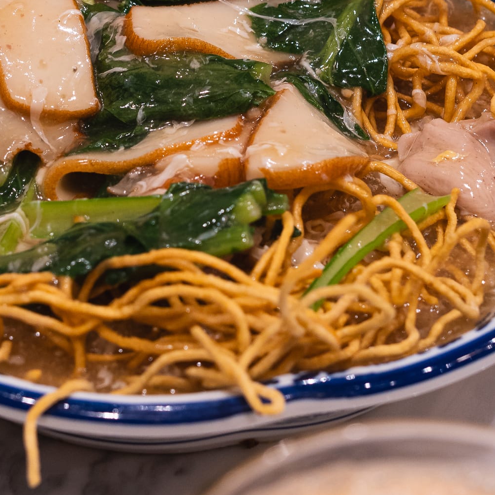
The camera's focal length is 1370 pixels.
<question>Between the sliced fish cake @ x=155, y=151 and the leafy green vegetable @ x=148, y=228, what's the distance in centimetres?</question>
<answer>Around 2.7 centimetres</answer>
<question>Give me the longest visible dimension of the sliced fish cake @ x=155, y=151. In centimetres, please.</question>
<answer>Around 5.4 centimetres</answer>
